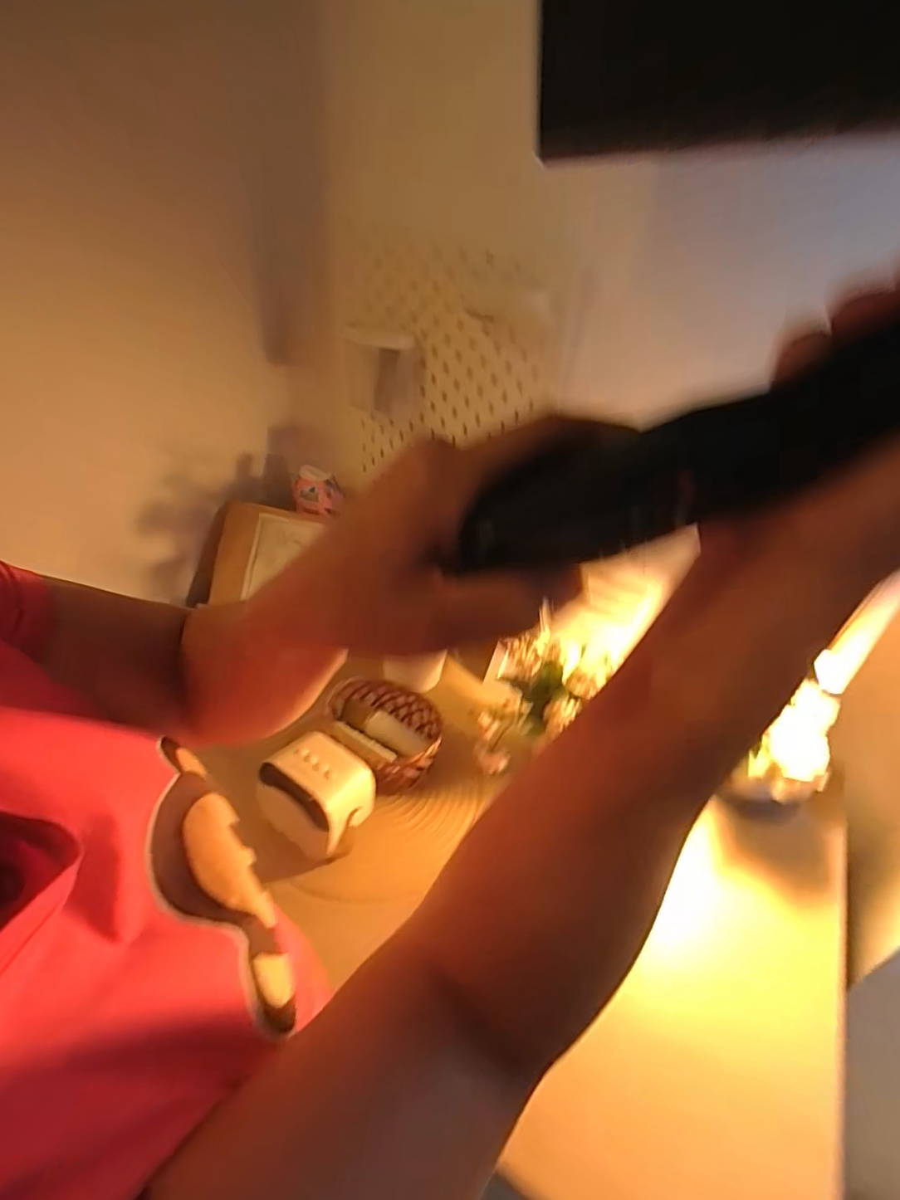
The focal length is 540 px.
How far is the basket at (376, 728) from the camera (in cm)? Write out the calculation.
Edge pixels: (344, 681), (425, 774)
True size ≈ 15.8 cm
Apparent size = sqrt((425 - 344)^2 + (774 - 681)^2) = 123 px
Depth = focal length * true size / apparent size = 540 * 15.8 / 123 = 69.4 cm
